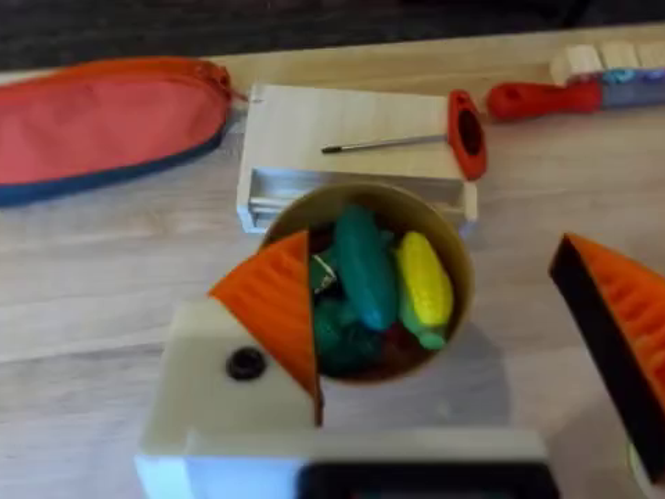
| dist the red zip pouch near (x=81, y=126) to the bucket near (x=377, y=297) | 29cm |
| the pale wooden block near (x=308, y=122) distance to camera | 46cm |
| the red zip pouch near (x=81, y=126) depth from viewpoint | 42cm |
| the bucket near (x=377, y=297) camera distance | 34cm |
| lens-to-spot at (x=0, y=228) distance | 46cm |
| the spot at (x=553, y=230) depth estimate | 47cm |
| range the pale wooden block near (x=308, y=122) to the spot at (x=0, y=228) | 30cm |
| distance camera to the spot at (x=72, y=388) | 40cm |
